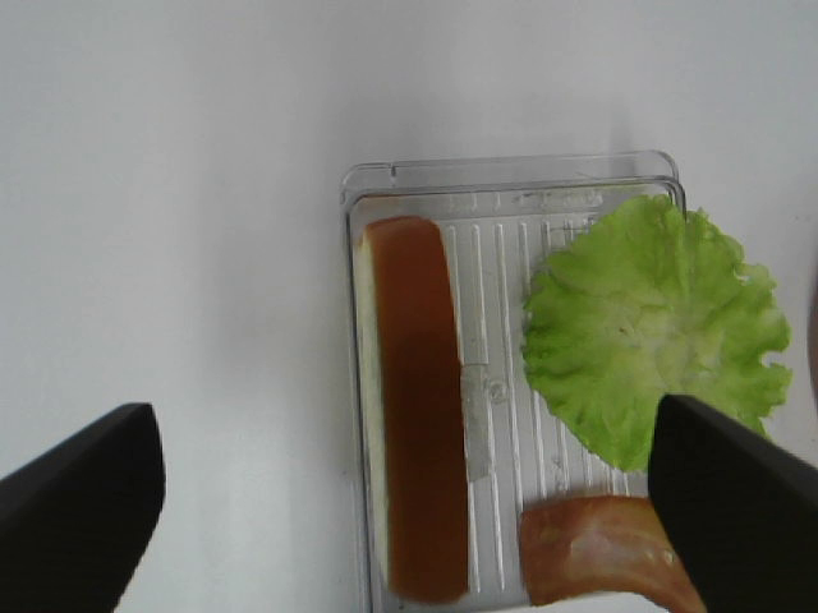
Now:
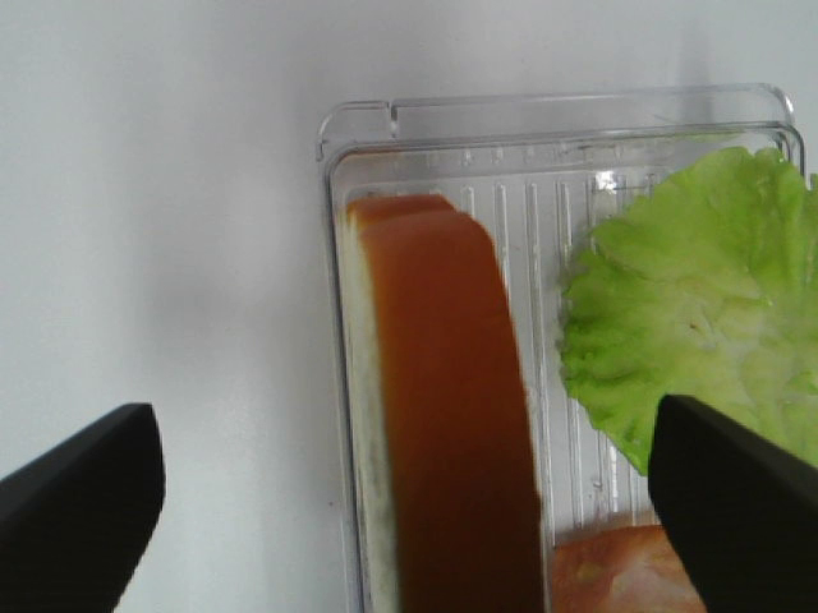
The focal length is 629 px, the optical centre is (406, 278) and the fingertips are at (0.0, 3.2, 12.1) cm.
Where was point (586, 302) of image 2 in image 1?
[541, 313]
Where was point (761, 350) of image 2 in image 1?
[667, 343]
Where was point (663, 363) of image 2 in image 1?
[602, 359]
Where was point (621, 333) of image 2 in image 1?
[569, 337]
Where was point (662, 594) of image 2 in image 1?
[612, 556]
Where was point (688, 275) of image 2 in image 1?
[616, 291]
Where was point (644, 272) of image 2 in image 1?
[585, 290]
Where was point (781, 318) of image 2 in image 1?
[678, 317]
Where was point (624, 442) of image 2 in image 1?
[575, 425]
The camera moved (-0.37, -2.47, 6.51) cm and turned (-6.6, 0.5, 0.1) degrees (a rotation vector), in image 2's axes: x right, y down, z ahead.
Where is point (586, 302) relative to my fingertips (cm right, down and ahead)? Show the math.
Match in image 1: (541, 313)
Lens distortion: small
Corrected for the turn = (541, 313) rotated by (6.6, -0.5, -0.1) degrees = (535, 240)
Parallax in y = 240 − 302 = -62 px
Pixels from centre = 240 − 278 = -38 px
Depth = (focal length × move down − pixels from centre × move ahead) / parallax = (629 × (-2.47) − (-38) × 6.51) / (-62) = (-1553.63 − (-247.38)) / (-62) = -1306.25 / (-62) = 21.1 cm
Right of the camera = (x − centre x) × depth / focal length = (586 − 406) × 21.1 / 629 = 6.0 cm
Down from the camera = (y − centre y) × depth / focal length = (302 − 278) × 21.1 / 629 = 0.8 cm
From the fingertips = (right, down, depth) − fingertips = (6.0, 0.8, 21.1) − (0.0, 3.2, 12.1) = (6.0, -2.4, 9.0) cm
Would the fingertips close on that exact spot? no
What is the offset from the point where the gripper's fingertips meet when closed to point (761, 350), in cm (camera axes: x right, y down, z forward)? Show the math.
Match in image 1: (667, 343)
Lens distortion: small
Corrected for the turn = (667, 343) rotated by (6.6, -0.5, -0.1) degrees = (659, 270)
Parallax in x = 659 − 761 = -102 px
Pixels from centre = 659 − 406 = 253 px
Depth = (focal length × move right − pixels from centre × move ahead) / parallax = (629 × (-0.37) − 253 × 6.51) / (-102) = (-232.73 − 1647.03) / (-102) = -1879.76 / (-102) = 18.4 cm
Right of the camera ≈ 10.2 cm
Down from the camera ≈ 2.1 cm
From the fingertips = (right, down, depth) − fingertips = (10.2, 2.1, 18.4) − (0.0, 3.2, 12.1) = (10.2, -1.1, 6.3) cm
Would the fingertips close on that exact spot? no
